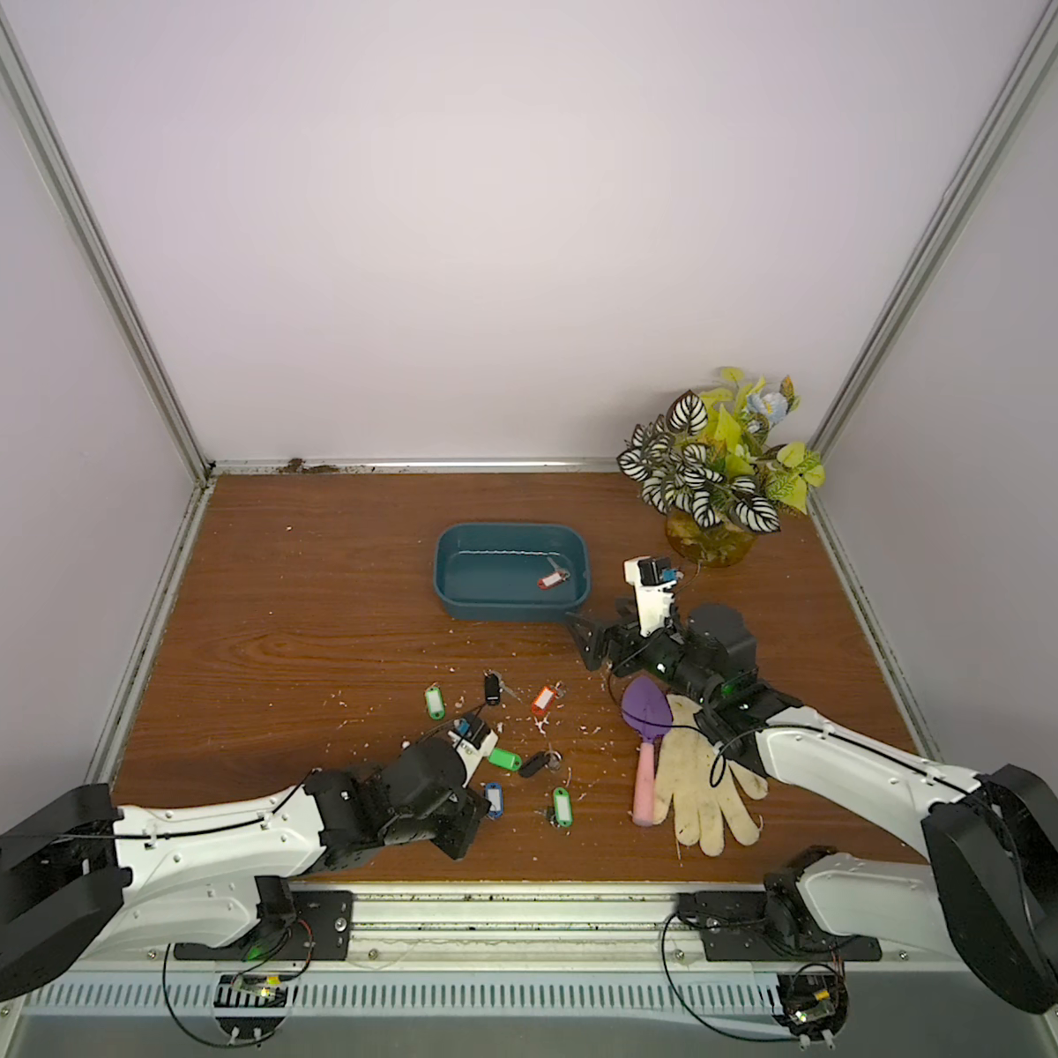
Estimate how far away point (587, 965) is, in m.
0.732
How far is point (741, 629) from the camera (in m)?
0.658
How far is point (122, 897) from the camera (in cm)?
43.2
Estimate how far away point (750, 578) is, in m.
1.087
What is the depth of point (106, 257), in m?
0.927
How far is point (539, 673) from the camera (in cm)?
96.8
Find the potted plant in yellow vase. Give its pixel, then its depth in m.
(711, 464), 0.906 m
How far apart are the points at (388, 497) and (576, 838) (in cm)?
66.6
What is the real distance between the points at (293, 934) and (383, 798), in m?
0.262
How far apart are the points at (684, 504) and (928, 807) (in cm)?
54.4
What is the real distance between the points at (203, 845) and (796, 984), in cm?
66.1
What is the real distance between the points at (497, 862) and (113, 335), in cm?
95.3
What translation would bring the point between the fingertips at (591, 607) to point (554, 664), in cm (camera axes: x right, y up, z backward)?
-3.2, -10.4, -12.6
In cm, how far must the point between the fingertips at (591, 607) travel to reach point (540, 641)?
17.3
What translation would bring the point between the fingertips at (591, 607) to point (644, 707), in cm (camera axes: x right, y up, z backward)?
8.6, -14.9, -5.2
